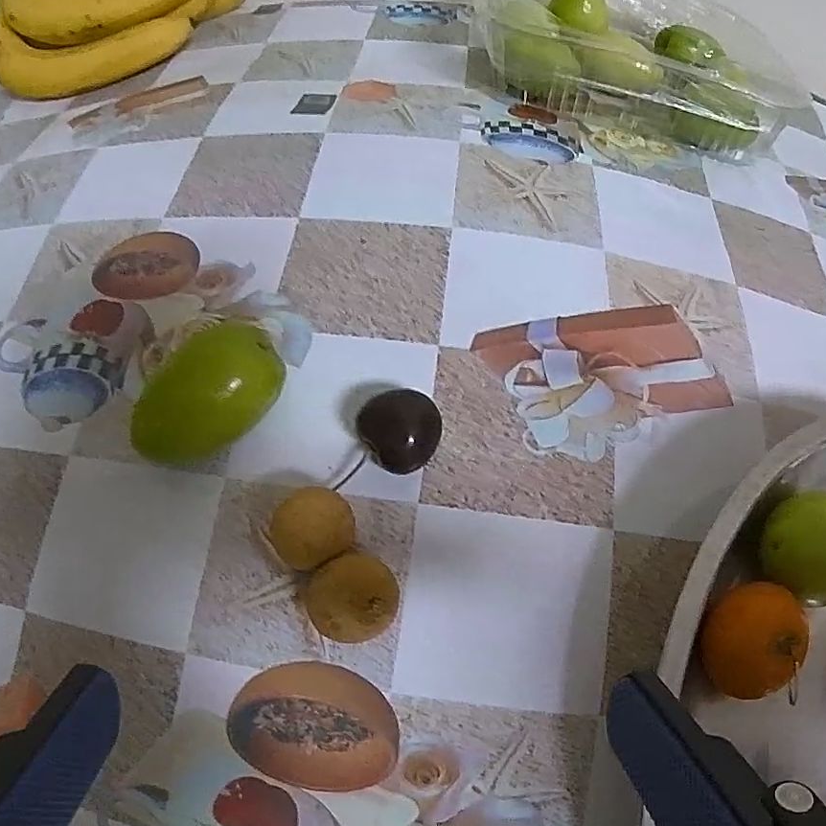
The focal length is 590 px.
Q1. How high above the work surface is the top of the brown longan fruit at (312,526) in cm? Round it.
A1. about 2 centimeters

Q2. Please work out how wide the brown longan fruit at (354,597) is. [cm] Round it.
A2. about 3 centimeters

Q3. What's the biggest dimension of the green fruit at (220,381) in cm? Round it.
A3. about 6 centimeters

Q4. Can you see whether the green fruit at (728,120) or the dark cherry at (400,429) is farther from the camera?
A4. the green fruit

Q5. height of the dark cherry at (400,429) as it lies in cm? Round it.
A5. about 2 centimeters

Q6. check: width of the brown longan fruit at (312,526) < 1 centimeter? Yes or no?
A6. no

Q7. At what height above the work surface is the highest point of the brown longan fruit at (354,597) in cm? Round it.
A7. about 2 centimeters

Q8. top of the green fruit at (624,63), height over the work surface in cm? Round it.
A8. about 5 centimeters

